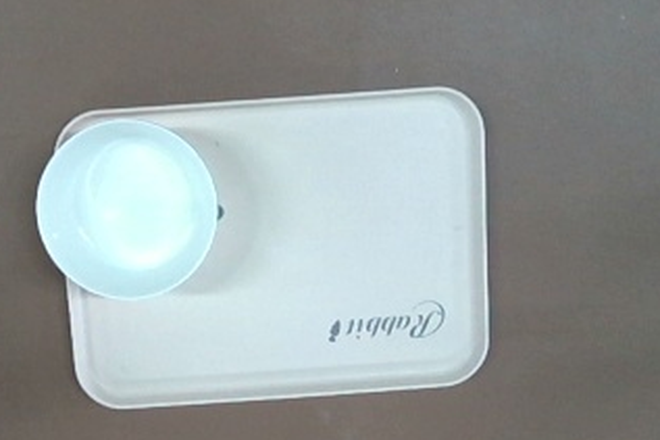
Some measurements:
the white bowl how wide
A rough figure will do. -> Maybe 121mm.
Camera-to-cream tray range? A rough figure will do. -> It's 592mm away.
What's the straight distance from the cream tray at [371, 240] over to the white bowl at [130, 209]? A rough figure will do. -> They're about 177mm apart.
